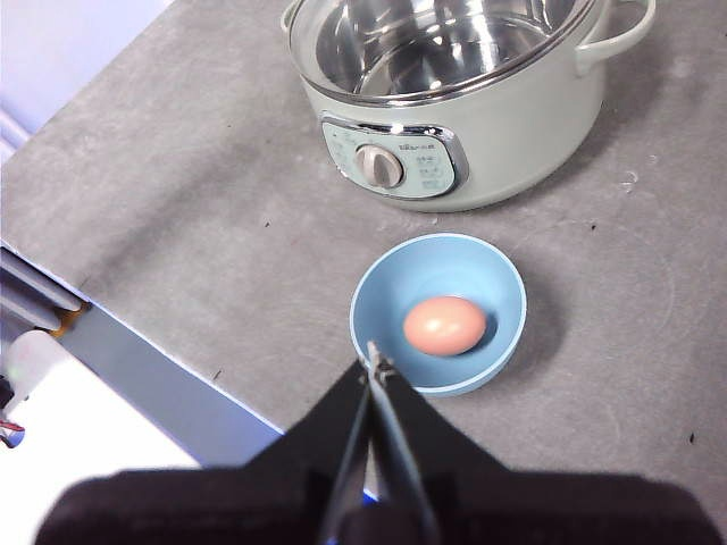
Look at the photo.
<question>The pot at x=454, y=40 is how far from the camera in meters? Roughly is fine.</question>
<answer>0.49</answer>
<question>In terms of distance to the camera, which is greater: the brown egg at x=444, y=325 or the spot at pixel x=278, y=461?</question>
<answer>brown egg at x=444, y=325</answer>
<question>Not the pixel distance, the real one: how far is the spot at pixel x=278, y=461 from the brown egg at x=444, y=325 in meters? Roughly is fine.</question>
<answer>0.28</answer>
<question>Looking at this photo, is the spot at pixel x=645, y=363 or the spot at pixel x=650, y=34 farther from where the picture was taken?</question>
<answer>spot at pixel x=650, y=34</answer>
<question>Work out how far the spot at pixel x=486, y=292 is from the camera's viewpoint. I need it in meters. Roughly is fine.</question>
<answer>0.38</answer>
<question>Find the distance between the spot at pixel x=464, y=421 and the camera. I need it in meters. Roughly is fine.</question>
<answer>0.36</answer>
